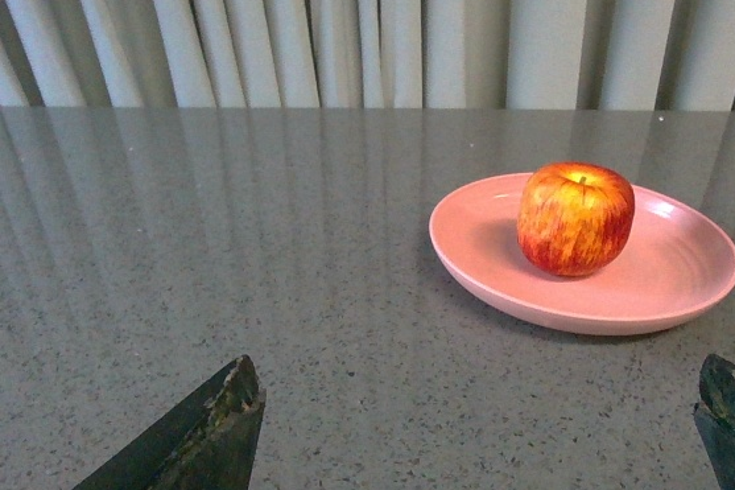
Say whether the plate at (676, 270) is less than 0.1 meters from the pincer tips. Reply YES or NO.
NO
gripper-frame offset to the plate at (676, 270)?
right 0.159 meters; down 0.114 meters; forward 0.216 meters
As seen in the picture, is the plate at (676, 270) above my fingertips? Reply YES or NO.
YES
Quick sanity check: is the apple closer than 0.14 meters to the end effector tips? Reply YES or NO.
NO
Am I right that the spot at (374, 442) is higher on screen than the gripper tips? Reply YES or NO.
NO
